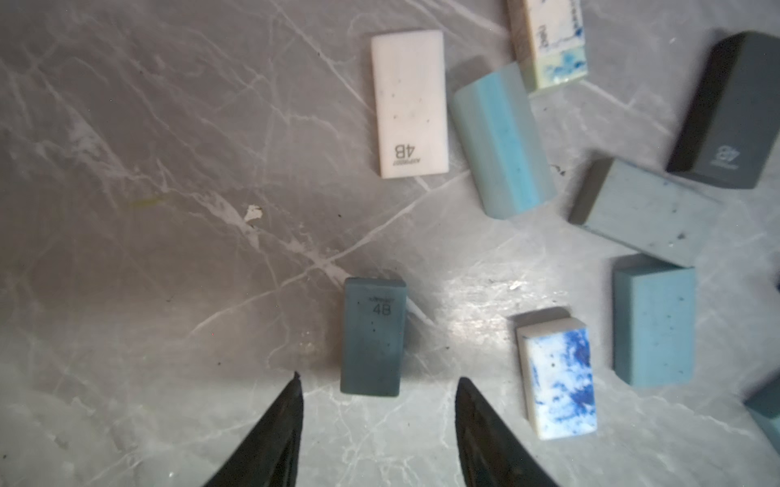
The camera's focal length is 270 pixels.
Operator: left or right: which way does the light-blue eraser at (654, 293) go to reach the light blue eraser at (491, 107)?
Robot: left
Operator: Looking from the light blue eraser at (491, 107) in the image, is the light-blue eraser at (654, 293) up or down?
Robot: down
